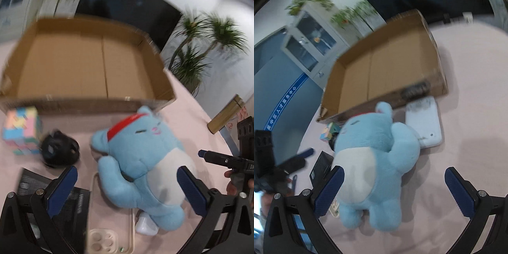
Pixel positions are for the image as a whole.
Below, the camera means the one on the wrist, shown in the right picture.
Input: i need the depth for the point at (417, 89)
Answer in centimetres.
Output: Close to 21.8 cm.
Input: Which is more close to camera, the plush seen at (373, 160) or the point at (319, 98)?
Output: The plush seen at (373, 160) is closer to the camera.
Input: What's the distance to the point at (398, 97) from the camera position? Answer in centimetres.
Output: I'd say 23.8 cm.
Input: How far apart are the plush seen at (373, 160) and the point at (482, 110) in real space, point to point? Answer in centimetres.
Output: approx 20.9 cm
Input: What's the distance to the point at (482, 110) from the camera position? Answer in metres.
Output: The camera is 0.163 m from the point at (482, 110).
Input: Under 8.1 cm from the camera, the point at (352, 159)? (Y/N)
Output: N
